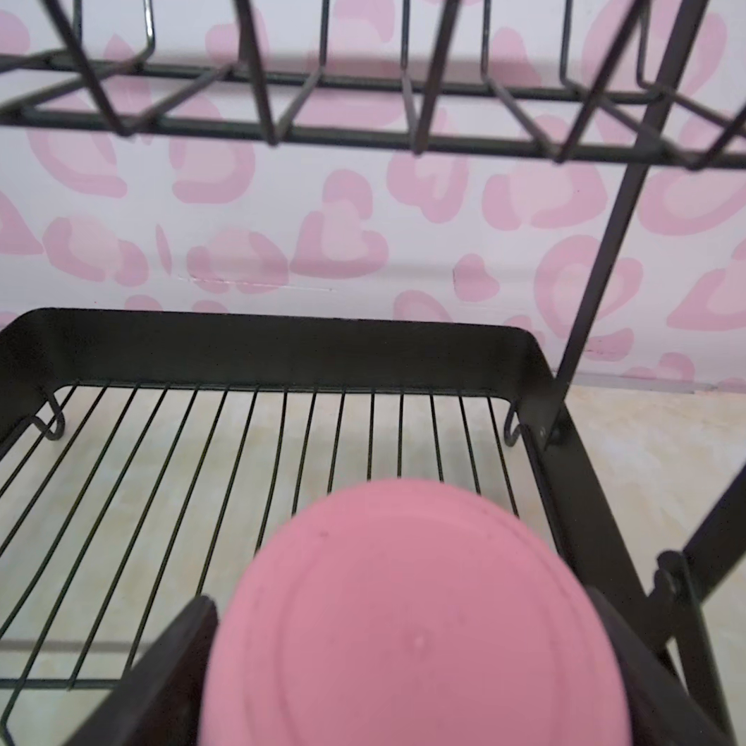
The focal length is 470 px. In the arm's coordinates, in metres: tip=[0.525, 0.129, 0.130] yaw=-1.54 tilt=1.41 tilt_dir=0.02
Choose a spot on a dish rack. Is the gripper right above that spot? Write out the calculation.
Dish rack: at (286, 350)
Spot straight below the gripper: (382, 624)
Gap right in the image ≈ -0.053 m
Gap up in the image ≈ 0.177 m
Image right, in the arm's axes = (cos(yaw), sin(yaw)) = (cos(-1.54), sin(-1.54)) = (0.031, -1.000)
Image up, in the arm's axes = (-sin(yaw), cos(yaw)) = (1.000, 0.031)
Move = gap right × image right + gap up × image up = -0.053 × (0.031, -1.000) + 0.177 × (1.000, 0.031) = (0.175, 0.058) m
Goal = tip + move = (0.525, 0.129) + (0.175, 0.058) = (0.700, 0.187) m
Length of the move = √(0.175² + 0.058²) = 0.184 m
Lined up (within 0.02 m)? 0.184 ≥ 0.02, so no
